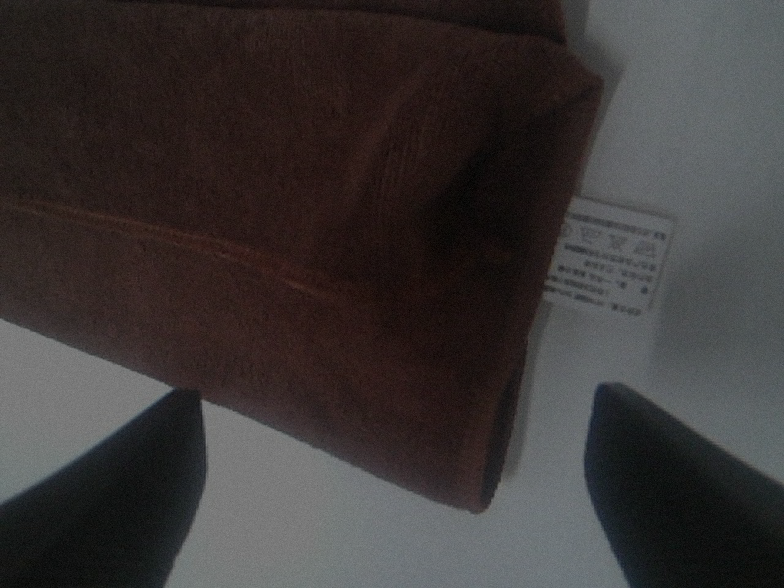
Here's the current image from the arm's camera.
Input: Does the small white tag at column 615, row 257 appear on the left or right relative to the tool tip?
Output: Easy: right.
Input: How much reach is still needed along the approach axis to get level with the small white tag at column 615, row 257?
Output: 31mm in the pointing direction.
